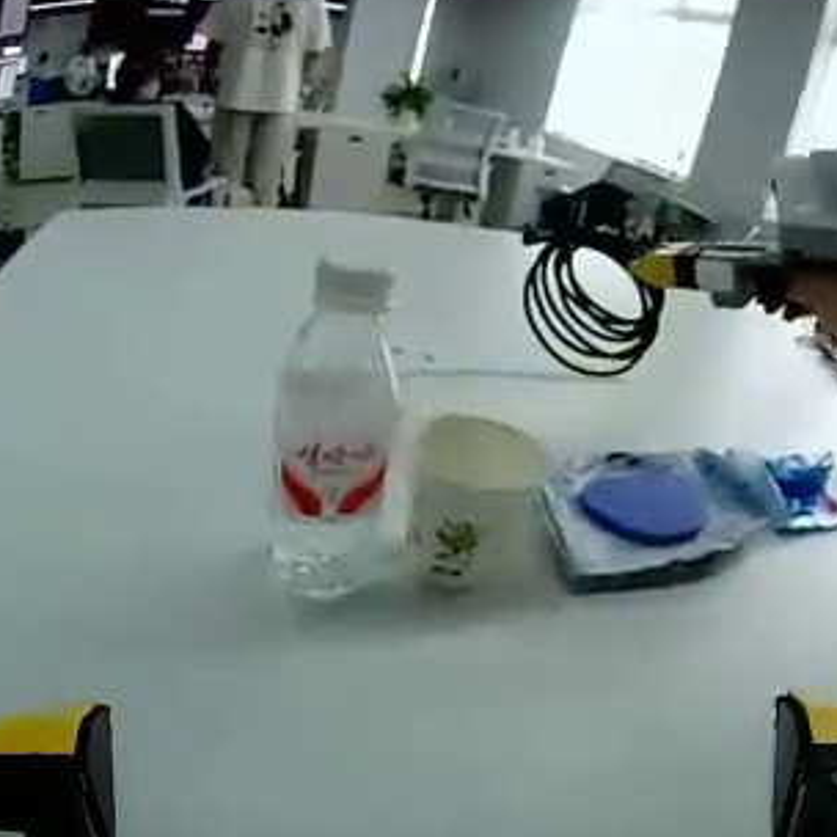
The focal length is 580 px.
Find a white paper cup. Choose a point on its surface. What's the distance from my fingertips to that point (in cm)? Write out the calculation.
Where the fingertips would meet: at (414, 686), depth ≈ 12.4 cm
White paper cup: at (483, 469), depth ≈ 30.6 cm
Forward = object depth - fingertip depth = 30.6 - 12.4 = 18.2 cm
Right of the fingertips ≈ 3.2 cm
Down from the fingertips ≈ -4.6 cm
Total distance = √(forward² + right² + down²) = √(18.2² + 3.2² + (-4.6)²) = 19.0 cm
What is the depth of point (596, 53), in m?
3.326
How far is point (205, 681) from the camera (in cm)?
24.5
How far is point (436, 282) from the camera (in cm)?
74.6
